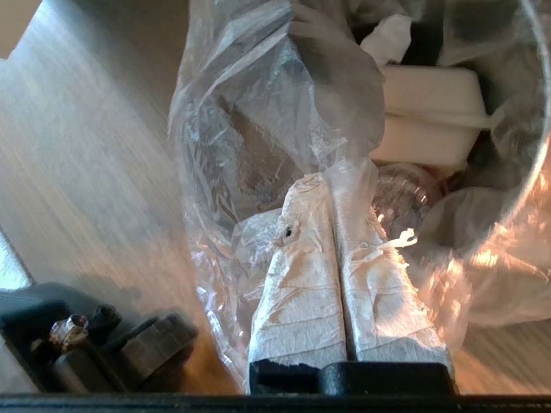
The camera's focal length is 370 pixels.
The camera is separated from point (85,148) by 0.671 metres.
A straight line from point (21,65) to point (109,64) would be 0.208 metres long.
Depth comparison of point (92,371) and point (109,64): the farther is point (109,64).
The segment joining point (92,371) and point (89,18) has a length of 0.562 metres.
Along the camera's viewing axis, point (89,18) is 0.642 metres out.
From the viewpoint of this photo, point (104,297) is 0.687 metres away.
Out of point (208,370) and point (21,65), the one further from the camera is point (21,65).
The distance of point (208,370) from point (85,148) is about 0.441 metres.
